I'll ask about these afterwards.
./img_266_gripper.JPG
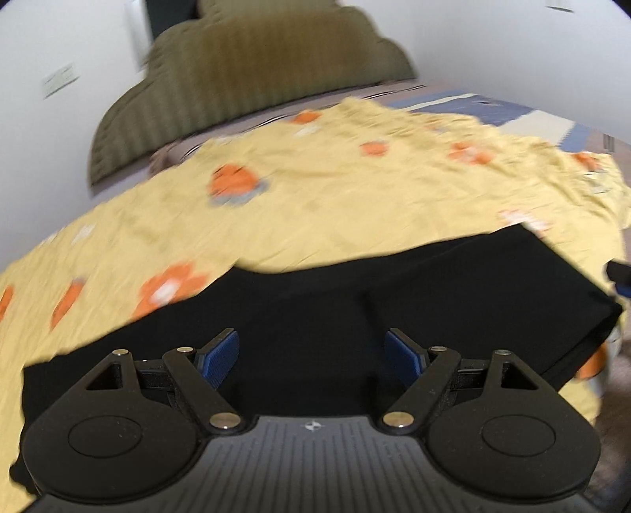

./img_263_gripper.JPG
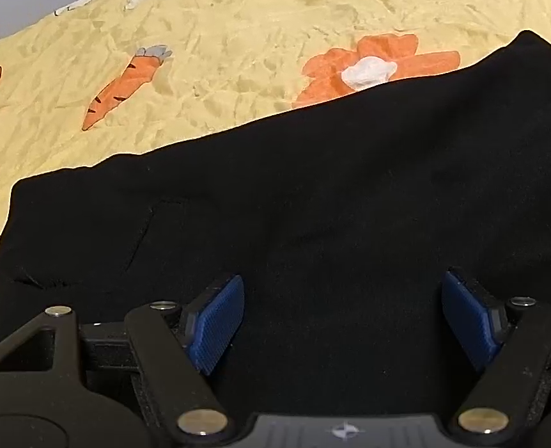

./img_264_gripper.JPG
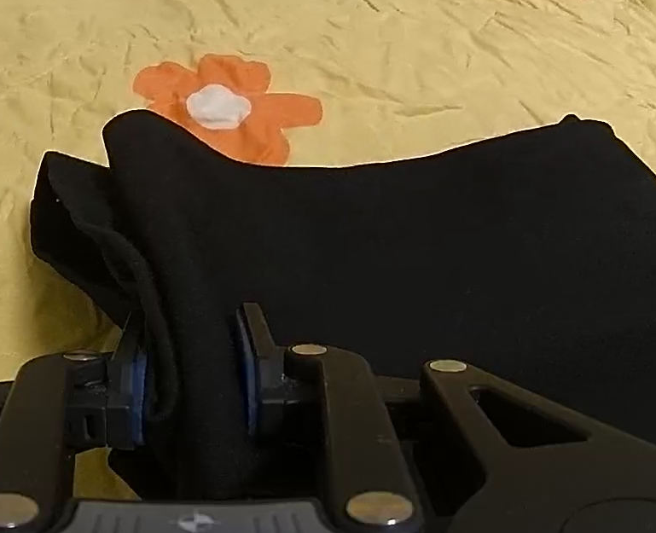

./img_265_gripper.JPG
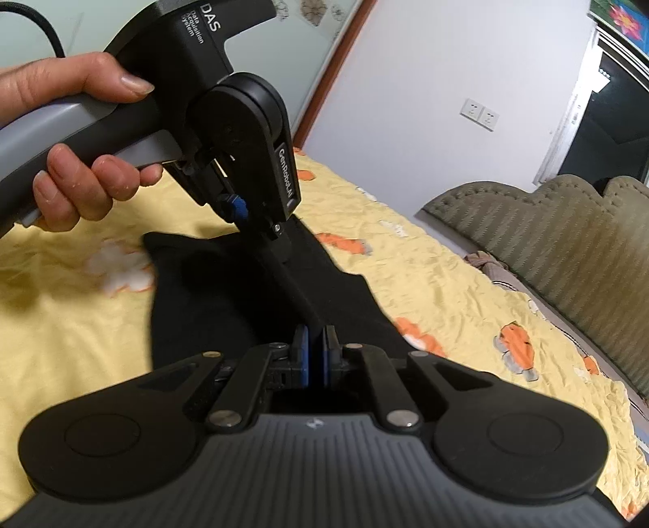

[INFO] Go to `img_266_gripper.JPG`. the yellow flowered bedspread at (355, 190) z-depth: 16.0 inches.
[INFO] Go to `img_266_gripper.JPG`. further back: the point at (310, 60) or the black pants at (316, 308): The point at (310, 60).
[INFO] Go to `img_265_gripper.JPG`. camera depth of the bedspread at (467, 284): 21.6 inches.
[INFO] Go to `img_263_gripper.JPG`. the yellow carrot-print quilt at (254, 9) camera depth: 15.1 inches.
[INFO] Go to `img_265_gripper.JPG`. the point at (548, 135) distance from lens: 39.0 inches.
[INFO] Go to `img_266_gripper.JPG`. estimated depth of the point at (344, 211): 14.5 inches.
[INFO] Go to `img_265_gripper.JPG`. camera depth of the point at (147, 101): 4.8 inches.
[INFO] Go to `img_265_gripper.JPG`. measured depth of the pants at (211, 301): 8.9 inches.
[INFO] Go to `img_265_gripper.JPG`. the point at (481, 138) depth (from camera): 45.1 inches.
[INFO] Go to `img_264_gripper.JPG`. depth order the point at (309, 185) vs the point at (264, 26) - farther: The point at (264, 26).
